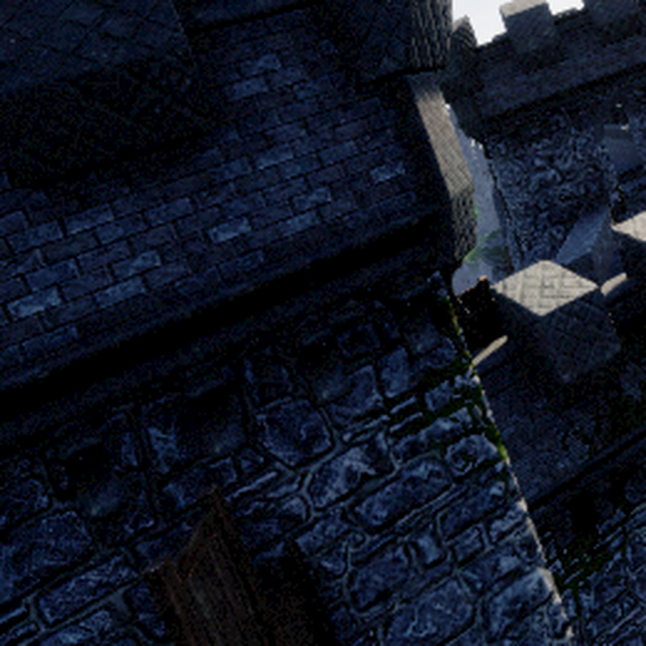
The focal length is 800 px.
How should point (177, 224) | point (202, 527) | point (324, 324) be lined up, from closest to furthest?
point (202, 527) < point (177, 224) < point (324, 324)

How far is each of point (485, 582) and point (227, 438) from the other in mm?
3140

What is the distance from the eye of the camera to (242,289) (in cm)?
677

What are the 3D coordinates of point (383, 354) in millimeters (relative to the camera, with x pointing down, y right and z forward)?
(273, 635, 7765)

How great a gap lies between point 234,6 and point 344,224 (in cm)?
203

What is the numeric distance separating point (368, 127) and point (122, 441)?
10.9 feet

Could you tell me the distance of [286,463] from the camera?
297 inches

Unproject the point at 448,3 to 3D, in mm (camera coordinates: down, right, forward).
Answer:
(-3193, 1252, 7557)

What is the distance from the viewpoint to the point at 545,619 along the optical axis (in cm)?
850

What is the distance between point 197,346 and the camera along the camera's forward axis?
6851mm

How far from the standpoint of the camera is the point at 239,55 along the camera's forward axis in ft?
22.0

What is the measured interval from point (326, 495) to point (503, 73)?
1900 centimetres

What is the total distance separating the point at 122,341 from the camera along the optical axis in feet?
21.5

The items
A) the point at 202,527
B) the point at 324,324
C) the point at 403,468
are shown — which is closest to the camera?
the point at 202,527

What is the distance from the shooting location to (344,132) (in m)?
7.01

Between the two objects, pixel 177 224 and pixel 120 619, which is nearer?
pixel 177 224

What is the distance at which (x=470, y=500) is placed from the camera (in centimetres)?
814

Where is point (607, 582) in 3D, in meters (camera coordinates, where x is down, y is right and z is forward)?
(4.94, 5.50, 15.03)

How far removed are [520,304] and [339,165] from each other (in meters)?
7.19

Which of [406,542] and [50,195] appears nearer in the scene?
[50,195]

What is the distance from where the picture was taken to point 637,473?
1496 centimetres

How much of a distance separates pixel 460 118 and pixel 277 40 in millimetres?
18501

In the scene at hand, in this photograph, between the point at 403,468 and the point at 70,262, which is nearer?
the point at 70,262
